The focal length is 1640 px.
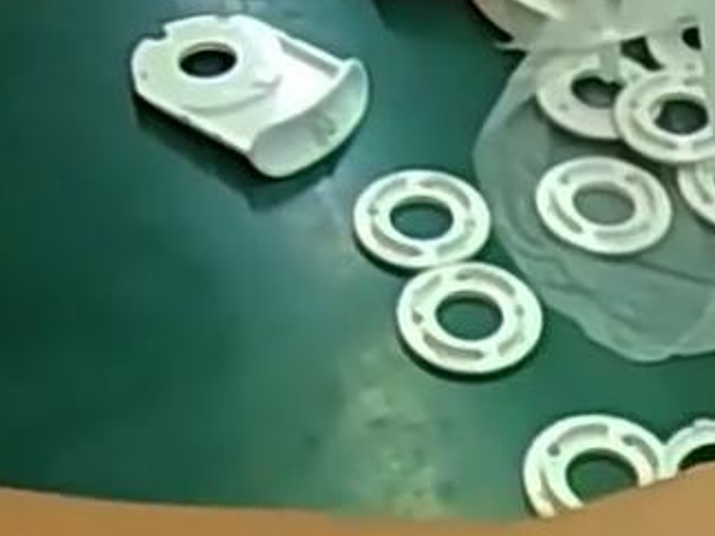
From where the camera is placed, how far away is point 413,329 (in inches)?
20.18

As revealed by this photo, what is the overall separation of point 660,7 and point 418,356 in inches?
5.97

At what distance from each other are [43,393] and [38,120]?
0.125 metres

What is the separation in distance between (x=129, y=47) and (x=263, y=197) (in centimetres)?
9.0

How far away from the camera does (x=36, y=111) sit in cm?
58.5

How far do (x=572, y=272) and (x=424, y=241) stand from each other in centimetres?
4.9

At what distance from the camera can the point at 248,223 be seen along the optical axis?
1.816 ft

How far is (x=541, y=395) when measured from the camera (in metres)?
0.496

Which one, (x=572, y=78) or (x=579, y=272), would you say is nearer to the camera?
(x=579, y=272)

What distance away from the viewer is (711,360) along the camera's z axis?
50.6 centimetres

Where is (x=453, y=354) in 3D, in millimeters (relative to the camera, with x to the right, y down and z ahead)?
(30, 27, 507)

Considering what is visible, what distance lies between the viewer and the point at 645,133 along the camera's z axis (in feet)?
1.871

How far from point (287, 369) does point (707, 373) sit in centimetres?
12.9

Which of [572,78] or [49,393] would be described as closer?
[49,393]

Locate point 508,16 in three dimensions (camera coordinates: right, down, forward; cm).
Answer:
(5.8, -9.6, 62.0)

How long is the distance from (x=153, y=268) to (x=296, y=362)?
0.063 m

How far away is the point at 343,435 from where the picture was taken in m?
0.486

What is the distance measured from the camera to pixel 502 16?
0.622 m

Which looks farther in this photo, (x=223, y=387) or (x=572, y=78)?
(x=572, y=78)

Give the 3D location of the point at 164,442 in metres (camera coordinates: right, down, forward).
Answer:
(-0.057, 0.051, 0.486)

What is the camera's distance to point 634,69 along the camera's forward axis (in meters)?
0.592
